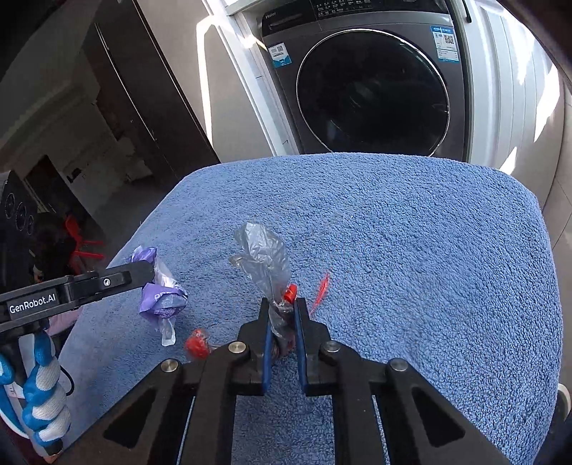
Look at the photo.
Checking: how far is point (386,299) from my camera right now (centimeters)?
13.2 cm
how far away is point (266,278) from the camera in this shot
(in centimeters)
11.6 cm
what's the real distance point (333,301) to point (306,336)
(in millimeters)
62 mm
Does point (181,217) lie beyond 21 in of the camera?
no
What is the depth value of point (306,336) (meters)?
0.088 m
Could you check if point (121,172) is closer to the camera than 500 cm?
yes
